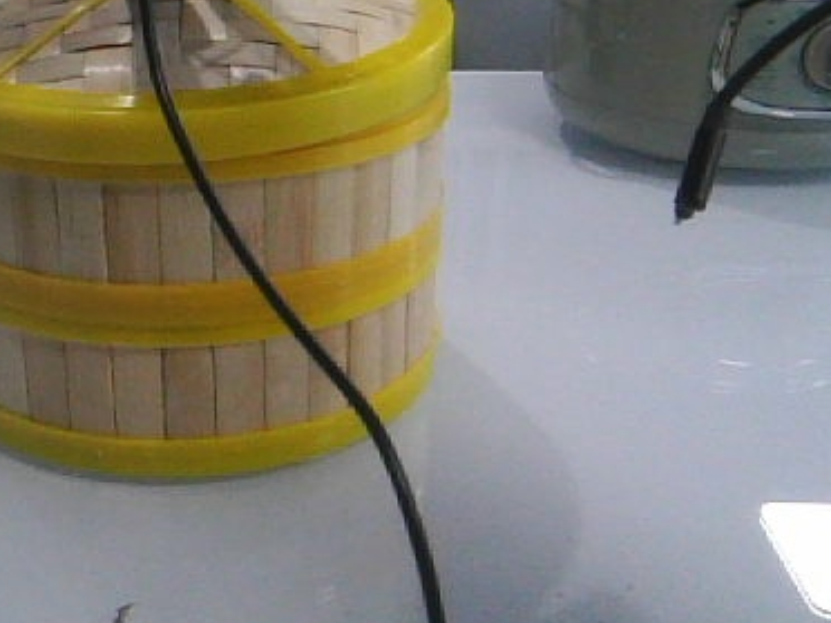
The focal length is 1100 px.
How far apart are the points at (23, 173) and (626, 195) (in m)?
0.44
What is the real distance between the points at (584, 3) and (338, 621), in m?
0.50
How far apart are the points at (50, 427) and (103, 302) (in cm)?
5.8
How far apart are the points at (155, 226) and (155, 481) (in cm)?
9.8
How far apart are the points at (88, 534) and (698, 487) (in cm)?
22.1
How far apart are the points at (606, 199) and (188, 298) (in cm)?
39.7
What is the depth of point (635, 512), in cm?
38.8
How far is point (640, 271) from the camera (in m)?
0.57
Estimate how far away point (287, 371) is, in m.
0.39
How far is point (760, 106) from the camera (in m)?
0.64
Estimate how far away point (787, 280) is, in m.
0.56
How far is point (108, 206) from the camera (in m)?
0.36
